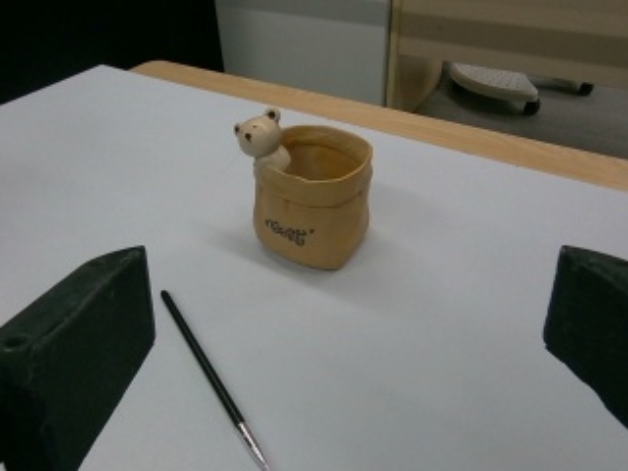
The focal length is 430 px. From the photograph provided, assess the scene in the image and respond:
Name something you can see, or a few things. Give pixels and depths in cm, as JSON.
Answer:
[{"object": "thin brush", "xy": [209, 373], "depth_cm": 24.0}, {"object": "cup", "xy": [314, 201], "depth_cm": 26.0}]

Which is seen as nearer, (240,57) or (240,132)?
(240,132)

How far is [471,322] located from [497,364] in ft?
0.10

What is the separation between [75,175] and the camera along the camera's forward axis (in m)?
0.41

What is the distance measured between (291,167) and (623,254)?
0.24 metres

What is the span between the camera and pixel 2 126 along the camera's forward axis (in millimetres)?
499

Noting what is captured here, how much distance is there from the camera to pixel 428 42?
140.0 cm

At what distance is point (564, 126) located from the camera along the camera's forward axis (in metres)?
1.67

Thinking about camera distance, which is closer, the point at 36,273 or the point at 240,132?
the point at 240,132

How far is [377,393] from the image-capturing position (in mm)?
231

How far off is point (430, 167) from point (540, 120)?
159.6 cm

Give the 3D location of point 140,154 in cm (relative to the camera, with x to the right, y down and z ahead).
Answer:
(-17.9, -8.4, 43.7)

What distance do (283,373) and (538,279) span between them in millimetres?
182

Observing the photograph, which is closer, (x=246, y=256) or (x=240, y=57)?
(x=246, y=256)

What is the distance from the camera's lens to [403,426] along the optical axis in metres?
0.22

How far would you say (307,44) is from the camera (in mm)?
1547

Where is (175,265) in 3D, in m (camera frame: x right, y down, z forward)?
(-0.101, 0.022, 0.312)

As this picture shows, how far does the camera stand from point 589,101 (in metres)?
1.83
